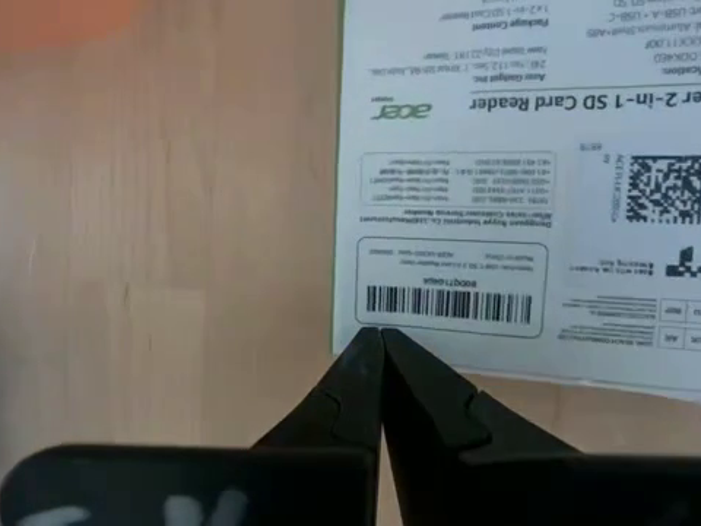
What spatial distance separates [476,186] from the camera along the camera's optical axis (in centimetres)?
10.2

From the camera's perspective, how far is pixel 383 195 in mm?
107

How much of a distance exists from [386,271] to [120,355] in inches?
3.24

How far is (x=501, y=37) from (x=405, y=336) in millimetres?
66

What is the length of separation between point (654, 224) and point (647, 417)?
0.044 m

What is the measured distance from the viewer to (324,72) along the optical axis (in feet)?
0.396

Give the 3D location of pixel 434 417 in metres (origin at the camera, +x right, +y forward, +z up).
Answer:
(0.012, 0.066, -0.021)

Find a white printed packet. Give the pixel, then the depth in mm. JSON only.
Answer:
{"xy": [557, 190], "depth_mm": 98}

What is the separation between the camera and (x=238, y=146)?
125 mm

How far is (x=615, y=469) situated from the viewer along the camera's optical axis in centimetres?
3.5

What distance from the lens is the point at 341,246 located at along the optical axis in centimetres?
11.0

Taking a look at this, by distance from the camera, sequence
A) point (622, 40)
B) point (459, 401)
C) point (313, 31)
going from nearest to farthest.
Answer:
point (459, 401) < point (622, 40) < point (313, 31)

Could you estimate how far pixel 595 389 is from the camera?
10.8cm

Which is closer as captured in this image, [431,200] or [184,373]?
[431,200]

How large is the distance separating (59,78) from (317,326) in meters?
0.107

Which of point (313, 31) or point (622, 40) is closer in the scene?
point (622, 40)

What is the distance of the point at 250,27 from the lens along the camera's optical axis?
0.124 meters

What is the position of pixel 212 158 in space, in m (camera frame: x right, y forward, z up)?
(-0.038, 0.126, 0.028)
